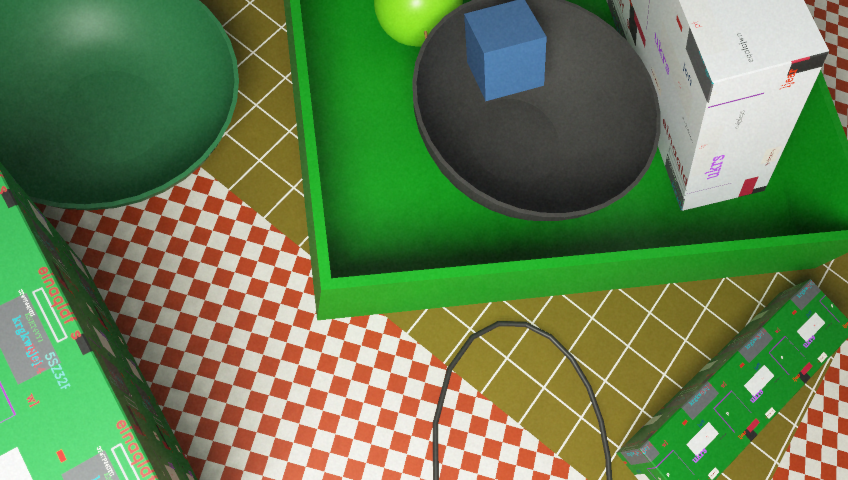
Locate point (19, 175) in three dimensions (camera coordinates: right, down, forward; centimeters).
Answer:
(-26.8, -4.3, 48.6)

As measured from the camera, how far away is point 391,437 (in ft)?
1.615

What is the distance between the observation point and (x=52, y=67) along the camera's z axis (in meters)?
0.534

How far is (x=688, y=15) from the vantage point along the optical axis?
424 mm

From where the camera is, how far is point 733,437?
0.492m

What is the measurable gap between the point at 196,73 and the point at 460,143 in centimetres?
20.4

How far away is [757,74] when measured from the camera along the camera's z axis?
0.404 metres

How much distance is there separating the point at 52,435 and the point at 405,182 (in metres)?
0.316

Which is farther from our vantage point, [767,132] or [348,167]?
[348,167]

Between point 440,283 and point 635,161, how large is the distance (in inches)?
7.15

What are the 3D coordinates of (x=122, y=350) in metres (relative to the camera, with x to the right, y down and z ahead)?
(-0.179, 0.066, 0.436)

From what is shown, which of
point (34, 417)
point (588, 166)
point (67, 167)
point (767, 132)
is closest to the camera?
point (34, 417)

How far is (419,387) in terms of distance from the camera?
1.664 ft

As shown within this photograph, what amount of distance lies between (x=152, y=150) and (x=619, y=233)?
0.355 meters

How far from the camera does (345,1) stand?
0.604 metres

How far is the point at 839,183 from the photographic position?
1.811 ft

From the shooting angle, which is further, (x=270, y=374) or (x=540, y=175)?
(x=540, y=175)
